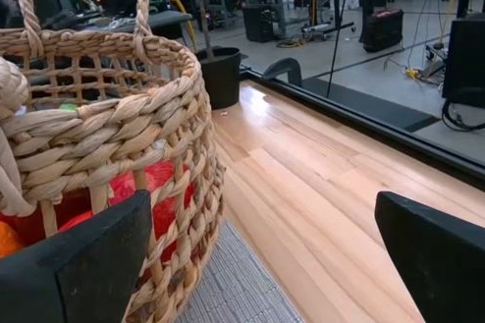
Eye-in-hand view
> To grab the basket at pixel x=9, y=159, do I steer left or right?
left
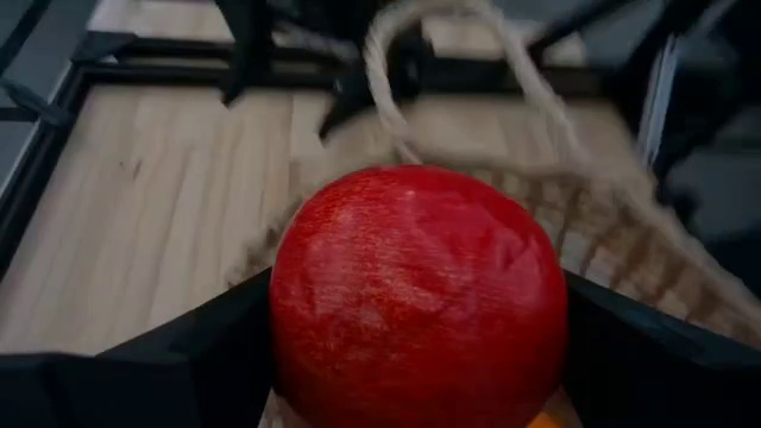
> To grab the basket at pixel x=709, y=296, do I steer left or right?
right
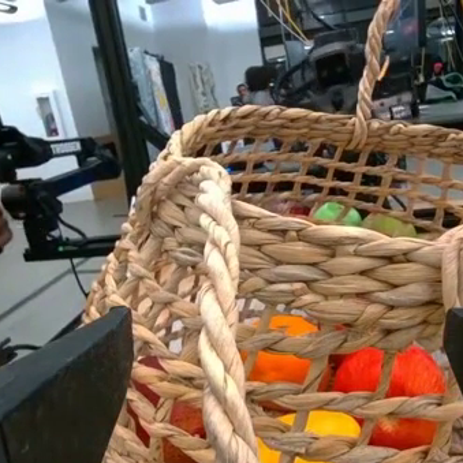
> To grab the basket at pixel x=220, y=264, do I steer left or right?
left
